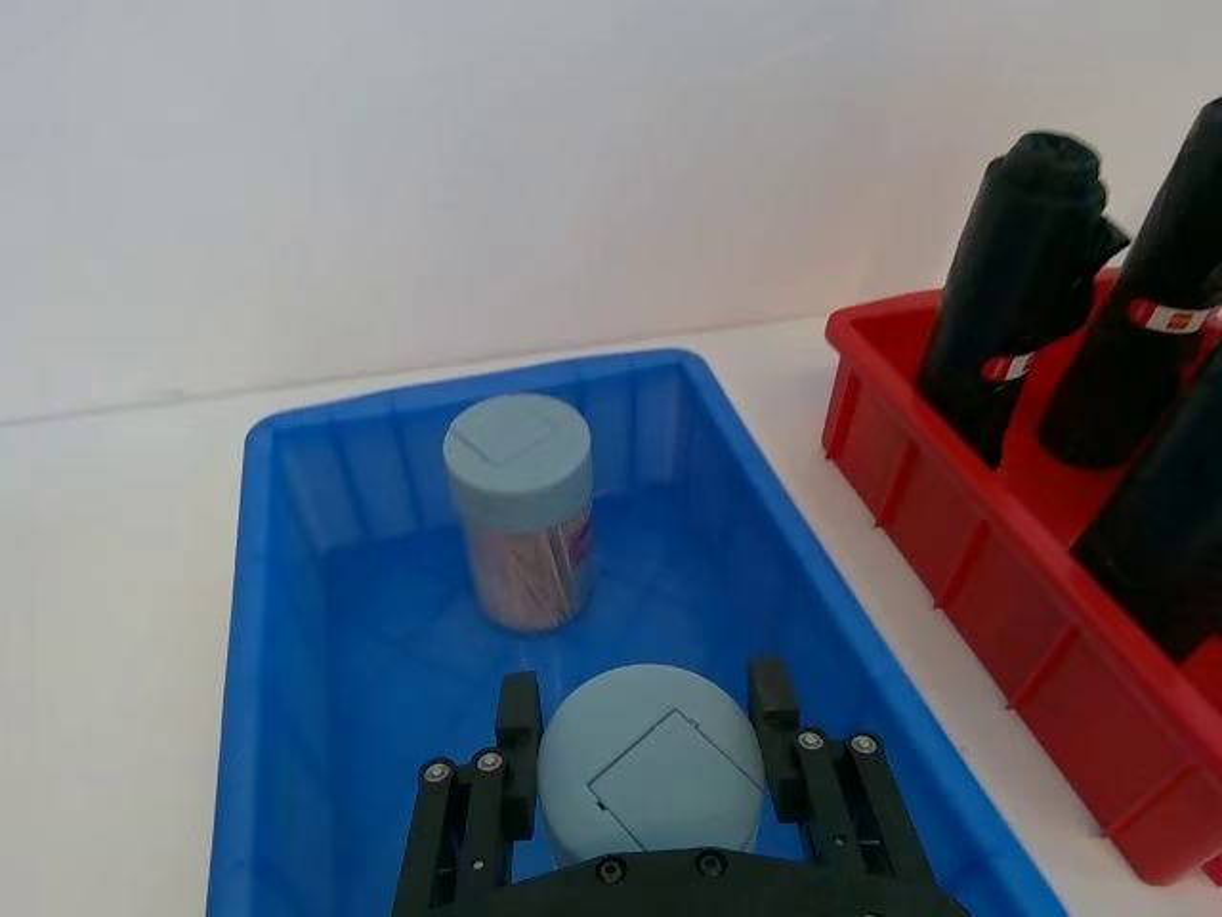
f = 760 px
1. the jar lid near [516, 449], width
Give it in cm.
About 4.5 cm across.
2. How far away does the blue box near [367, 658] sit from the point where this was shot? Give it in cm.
That's 27.5 cm.
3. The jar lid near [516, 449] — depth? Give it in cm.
24.1 cm or so.
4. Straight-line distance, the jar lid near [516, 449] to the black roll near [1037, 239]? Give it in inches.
That's roughly 7.1 in.
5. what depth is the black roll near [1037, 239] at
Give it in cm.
The depth is 23.8 cm.
